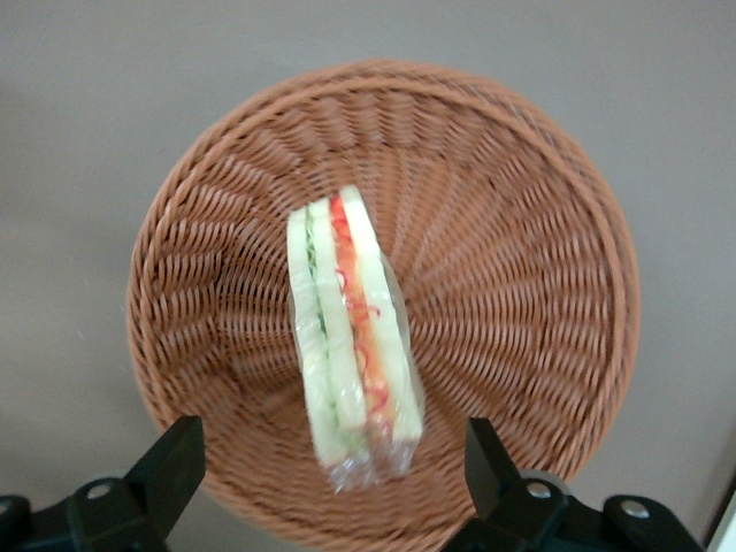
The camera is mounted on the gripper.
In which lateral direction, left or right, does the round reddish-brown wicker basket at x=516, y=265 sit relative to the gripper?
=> It's right for the round reddish-brown wicker basket at x=516, y=265.
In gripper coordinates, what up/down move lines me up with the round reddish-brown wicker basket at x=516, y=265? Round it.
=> The up/down offset of the round reddish-brown wicker basket at x=516, y=265 from the tool axis, in the gripper's own frame, is 4 cm up.
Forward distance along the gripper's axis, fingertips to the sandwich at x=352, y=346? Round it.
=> 4 cm forward.
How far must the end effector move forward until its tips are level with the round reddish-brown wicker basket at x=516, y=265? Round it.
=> Approx. 13 cm.
